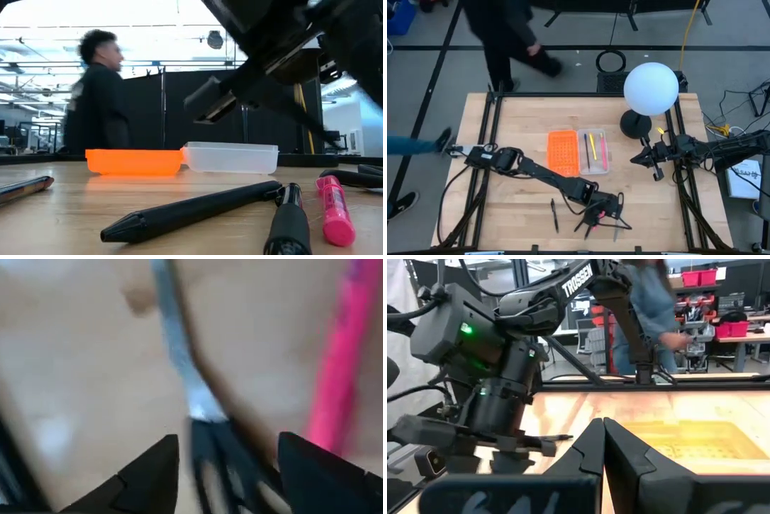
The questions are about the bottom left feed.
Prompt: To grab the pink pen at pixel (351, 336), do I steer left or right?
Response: right

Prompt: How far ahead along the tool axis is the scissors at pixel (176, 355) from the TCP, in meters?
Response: 0.05 meters

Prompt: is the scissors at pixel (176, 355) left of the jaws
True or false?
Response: true

